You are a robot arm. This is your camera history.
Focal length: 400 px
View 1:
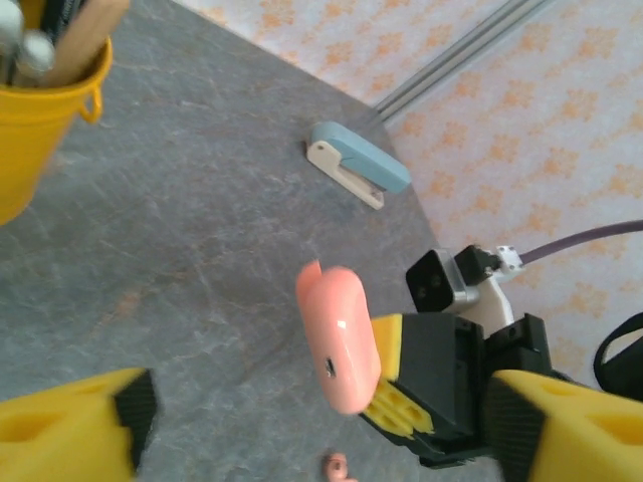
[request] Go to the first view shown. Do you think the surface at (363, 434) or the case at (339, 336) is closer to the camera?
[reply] The case at (339, 336).
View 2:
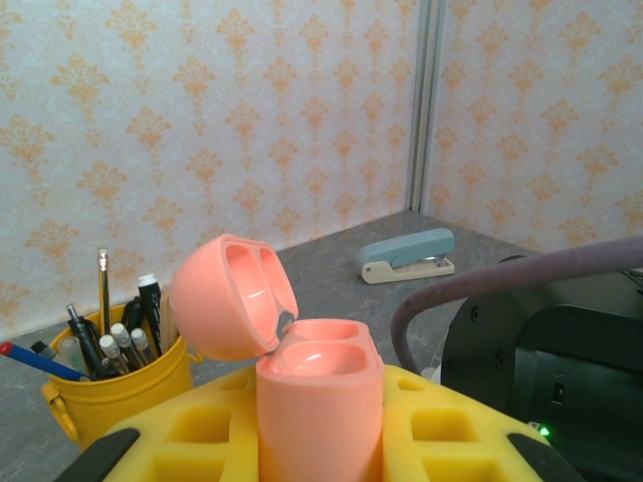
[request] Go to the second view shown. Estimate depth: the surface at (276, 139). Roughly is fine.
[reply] Roughly 665 millimetres.
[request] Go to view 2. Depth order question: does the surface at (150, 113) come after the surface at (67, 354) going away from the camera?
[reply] Yes.
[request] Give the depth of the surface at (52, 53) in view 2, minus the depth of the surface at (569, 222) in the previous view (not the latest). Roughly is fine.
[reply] -179 millimetres.
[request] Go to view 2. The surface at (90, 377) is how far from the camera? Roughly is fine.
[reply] Roughly 292 millimetres.
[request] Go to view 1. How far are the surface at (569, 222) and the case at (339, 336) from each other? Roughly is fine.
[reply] Roughly 618 millimetres.
